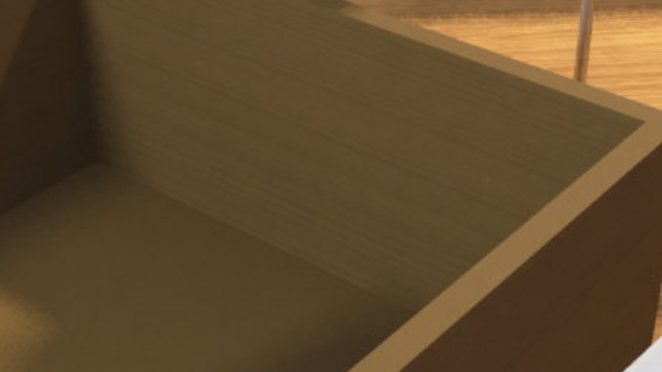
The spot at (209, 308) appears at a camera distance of 30.7 inches.
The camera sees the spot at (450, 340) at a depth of 19.9 inches.
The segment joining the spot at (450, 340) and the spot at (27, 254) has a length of 15.2 inches.
